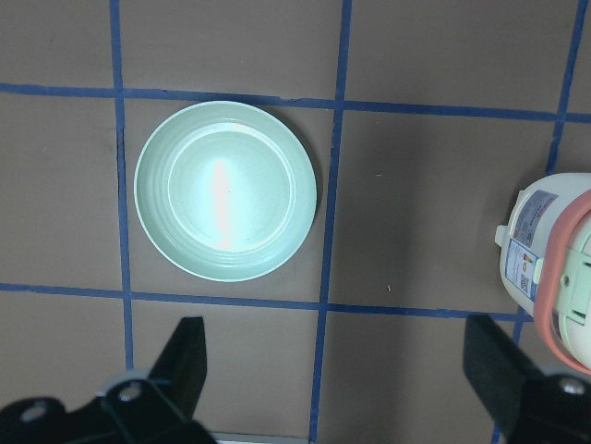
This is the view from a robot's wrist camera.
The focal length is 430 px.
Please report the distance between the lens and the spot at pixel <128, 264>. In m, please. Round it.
around 0.51m
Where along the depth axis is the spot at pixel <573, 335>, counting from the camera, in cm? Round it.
around 33cm
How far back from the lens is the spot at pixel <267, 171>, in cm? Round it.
around 48cm
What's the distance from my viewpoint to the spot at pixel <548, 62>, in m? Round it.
around 0.46m
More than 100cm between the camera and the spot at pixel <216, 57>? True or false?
false
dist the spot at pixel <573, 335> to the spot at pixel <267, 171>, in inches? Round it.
around 13in
